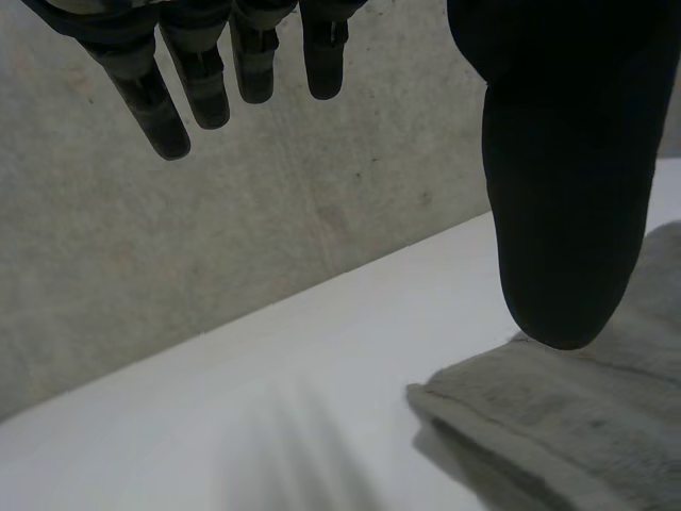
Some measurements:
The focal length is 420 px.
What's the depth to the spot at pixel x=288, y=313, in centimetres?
About 58.2 centimetres from the camera.

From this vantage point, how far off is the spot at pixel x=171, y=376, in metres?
Close to 0.515 metres.

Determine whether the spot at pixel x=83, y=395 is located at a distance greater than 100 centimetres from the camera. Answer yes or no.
No.

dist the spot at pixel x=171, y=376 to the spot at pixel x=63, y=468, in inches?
Roughly 5.6 inches.

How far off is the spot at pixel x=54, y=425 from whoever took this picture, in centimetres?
That's 49.3 centimetres.

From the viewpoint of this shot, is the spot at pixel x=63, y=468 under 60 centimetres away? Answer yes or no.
Yes.

